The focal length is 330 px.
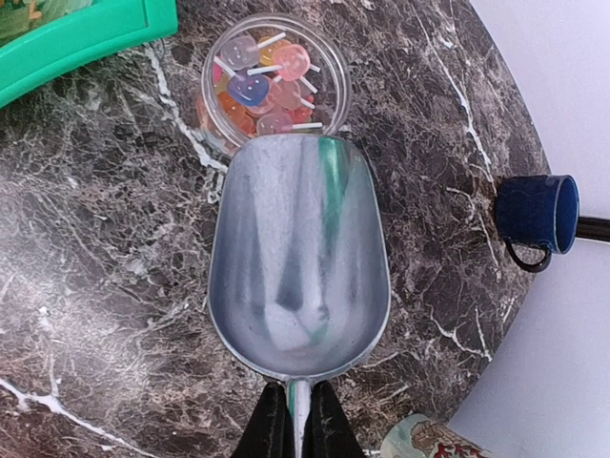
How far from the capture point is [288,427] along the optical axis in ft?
0.244

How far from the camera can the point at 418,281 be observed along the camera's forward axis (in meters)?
0.297

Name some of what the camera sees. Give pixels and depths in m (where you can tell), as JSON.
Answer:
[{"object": "small blue cup", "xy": [538, 212], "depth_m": 0.279}, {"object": "small clear jar", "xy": [273, 81]}, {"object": "metal scoop", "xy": [297, 257], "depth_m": 0.104}]

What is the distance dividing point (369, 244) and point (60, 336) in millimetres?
208

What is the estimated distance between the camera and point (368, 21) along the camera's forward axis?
246 mm

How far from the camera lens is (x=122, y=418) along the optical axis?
19.6 centimetres

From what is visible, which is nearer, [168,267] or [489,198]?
[168,267]

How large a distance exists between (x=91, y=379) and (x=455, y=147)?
0.382 m

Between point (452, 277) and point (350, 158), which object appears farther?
point (452, 277)

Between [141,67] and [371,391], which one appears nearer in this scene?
[141,67]

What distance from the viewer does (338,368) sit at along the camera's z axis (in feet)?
0.282

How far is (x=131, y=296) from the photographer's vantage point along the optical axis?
195 millimetres

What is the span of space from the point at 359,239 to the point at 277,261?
0.029 metres

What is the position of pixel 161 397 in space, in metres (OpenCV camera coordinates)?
(-0.100, 0.125, 0.208)

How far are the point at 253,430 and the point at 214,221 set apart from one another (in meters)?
0.163

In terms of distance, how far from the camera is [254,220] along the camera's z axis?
11.0 centimetres

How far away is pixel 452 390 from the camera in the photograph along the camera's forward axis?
1.148ft

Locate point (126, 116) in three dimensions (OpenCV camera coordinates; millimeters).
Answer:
(-109, -72, 182)
